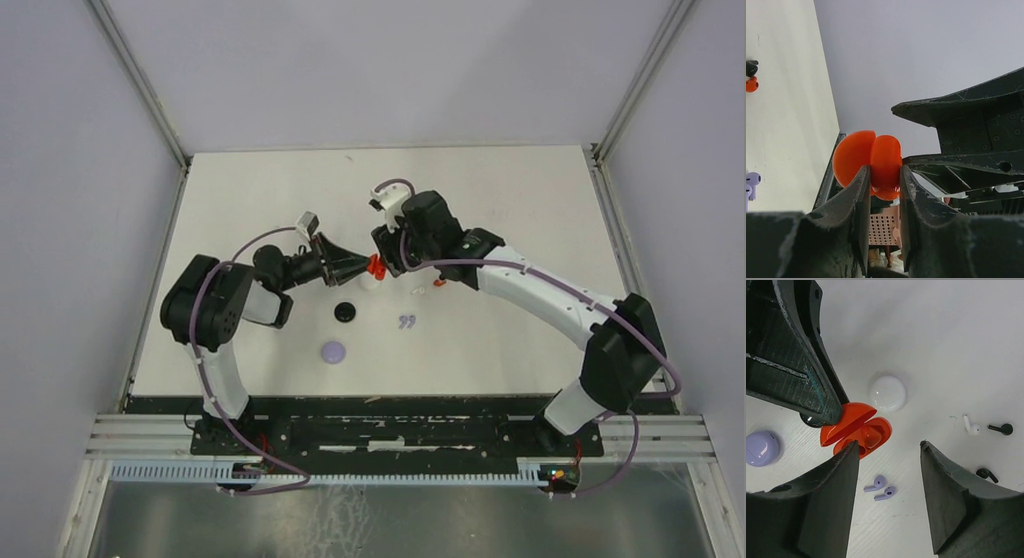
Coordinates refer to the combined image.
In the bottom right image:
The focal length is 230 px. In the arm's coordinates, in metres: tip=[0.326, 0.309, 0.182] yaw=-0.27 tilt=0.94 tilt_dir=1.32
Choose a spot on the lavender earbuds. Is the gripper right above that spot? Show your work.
Lavender earbuds: pixel (880, 482)
Where the gripper would land: (893, 438)
Offset right in the image: about -0.018 m
Offset up in the image: about -0.061 m
Image right, in the arm's axes = (cos(yaw), sin(yaw)) = (cos(-0.27), sin(-0.27)) = (0.964, -0.267)
Image up, in the arm's axes = (-sin(yaw), cos(yaw)) = (0.267, 0.964)
Move = offset right * image right + offset up * image up = -0.018 * (0.964, -0.267) + (-0.061) * (0.267, 0.964) = (-0.034, -0.054) m
Target = tip + move = (0.326, 0.309) + (-0.034, -0.054) = (0.292, 0.255) m
Length of the move = sqrt((-0.034)^2 + (-0.054)^2) = 0.064 m
Lined up (within 0.02 m)? 0.064 >= 0.02, so no
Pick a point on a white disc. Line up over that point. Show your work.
White disc: pixel (887, 393)
Where the gripper would land: (893, 438)
Offset right in the image: about -0.007 m
Offset up in the image: about 0.060 m
Image right, in the arm's axes = (cos(yaw), sin(yaw)) = (cos(-0.27), sin(-0.27)) = (0.964, -0.267)
Image up, in the arm's axes = (-sin(yaw), cos(yaw)) = (0.267, 0.964)
Move = offset right * image right + offset up * image up = -0.007 * (0.964, -0.267) + 0.060 * (0.267, 0.964) = (0.009, 0.060) m
Target = tip + move = (0.326, 0.309) + (0.009, 0.060) = (0.335, 0.369) m
Length of the move = sqrt(0.009^2 + 0.060^2) = 0.061 m
Already lined up (within 0.02 m)? 0.061 >= 0.02, so no
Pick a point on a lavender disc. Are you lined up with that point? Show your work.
Lavender disc: pixel (759, 448)
Where the gripper would land: (893, 438)
Offset right in the image: about -0.183 m
Offset up in the image: about -0.014 m
Image right, in the arm's axes = (cos(yaw), sin(yaw)) = (cos(-0.27), sin(-0.27)) = (0.964, -0.267)
Image up, in the arm's axes = (-sin(yaw), cos(yaw)) = (0.267, 0.964)
Move = offset right * image right + offset up * image up = -0.183 * (0.964, -0.267) + (-0.014) * (0.267, 0.964) = (-0.180, 0.035) m
Target = tip + move = (0.326, 0.309) + (-0.180, 0.035) = (0.146, 0.344) m
Length of the move = sqrt((-0.180)^2 + 0.035^2) = 0.183 m
Lined up (within 0.02 m)? 0.183 >= 0.02, so no
